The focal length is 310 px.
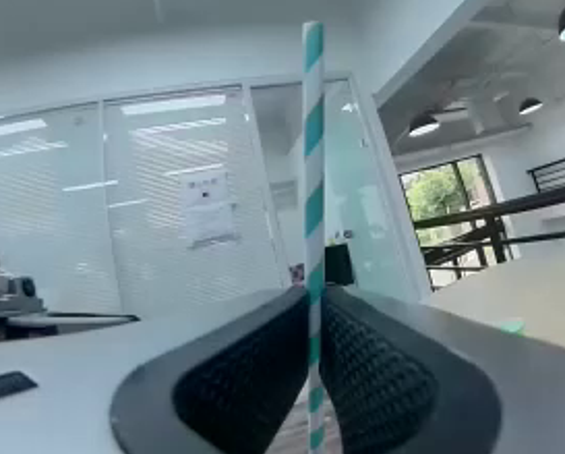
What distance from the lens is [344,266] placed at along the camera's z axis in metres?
3.624

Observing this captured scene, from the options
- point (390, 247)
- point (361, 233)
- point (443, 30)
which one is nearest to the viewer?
point (443, 30)

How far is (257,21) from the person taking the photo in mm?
2324

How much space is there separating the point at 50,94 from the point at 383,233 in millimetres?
2923

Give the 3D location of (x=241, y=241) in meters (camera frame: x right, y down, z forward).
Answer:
(-0.286, 0.104, 2.247)

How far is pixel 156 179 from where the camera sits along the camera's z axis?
215.3 centimetres

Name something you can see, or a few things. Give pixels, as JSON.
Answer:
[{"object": "straw", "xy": [313, 214]}]

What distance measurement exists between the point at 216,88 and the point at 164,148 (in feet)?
1.981

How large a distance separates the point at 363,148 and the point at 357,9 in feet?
4.471

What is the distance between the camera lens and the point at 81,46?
6.809ft

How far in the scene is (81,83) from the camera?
208.0 cm

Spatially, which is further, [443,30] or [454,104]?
[454,104]

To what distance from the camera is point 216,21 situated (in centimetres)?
226.7

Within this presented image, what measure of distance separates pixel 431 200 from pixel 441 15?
5716 mm

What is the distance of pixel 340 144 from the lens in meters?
2.872

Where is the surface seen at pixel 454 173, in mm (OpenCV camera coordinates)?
(4075, -1102, 6752)

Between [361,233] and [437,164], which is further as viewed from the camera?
[437,164]

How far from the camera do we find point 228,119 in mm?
2264
